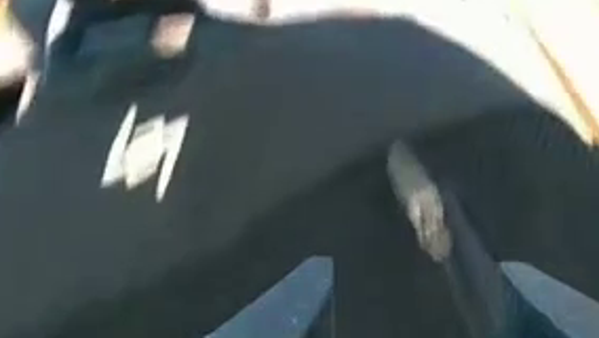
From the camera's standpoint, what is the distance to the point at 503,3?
326 mm

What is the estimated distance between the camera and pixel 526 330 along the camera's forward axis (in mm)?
88

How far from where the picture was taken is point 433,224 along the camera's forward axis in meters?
0.207

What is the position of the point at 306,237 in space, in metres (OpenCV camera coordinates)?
(0.003, 0.022, 0.215)

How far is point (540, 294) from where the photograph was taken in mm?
87

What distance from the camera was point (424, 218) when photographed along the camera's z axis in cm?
20.7

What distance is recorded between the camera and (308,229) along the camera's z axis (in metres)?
0.217

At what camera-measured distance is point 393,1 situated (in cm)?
35.6

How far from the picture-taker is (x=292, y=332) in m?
0.077

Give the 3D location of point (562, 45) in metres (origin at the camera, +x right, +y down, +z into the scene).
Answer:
(0.118, -0.055, 0.297)

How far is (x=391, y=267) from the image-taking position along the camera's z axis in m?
0.204
